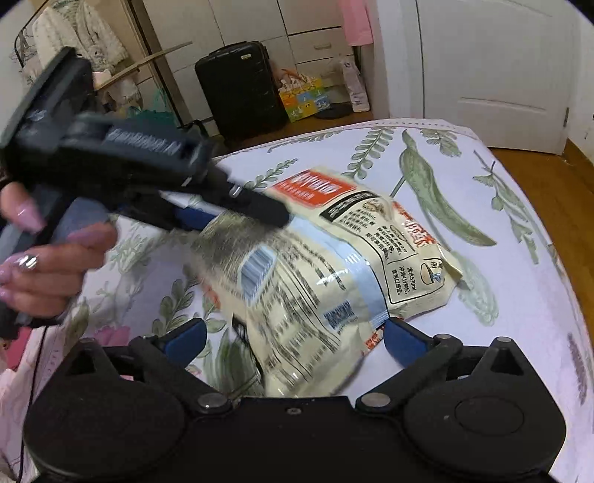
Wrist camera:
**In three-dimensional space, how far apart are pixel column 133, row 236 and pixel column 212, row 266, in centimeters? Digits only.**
19

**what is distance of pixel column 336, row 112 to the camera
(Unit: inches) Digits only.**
55

